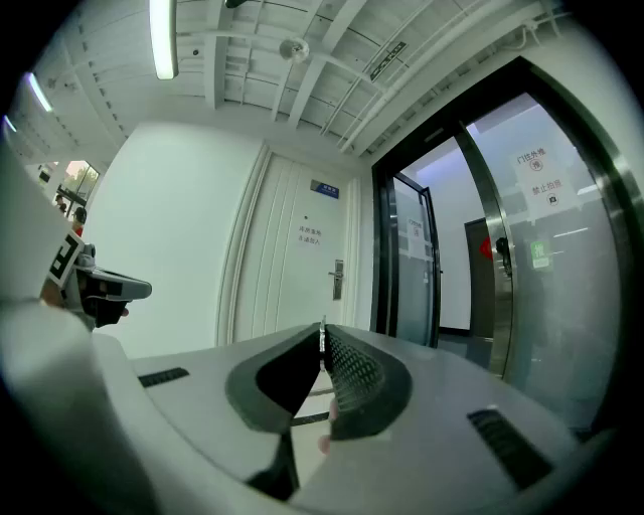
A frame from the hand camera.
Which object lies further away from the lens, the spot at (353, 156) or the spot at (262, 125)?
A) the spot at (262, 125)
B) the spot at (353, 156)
B
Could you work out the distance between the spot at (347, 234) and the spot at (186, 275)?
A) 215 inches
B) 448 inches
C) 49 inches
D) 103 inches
C
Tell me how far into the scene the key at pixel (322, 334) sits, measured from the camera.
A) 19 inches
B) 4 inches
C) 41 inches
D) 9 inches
B
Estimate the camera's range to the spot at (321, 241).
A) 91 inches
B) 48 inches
B
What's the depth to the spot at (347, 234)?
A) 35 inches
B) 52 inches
B
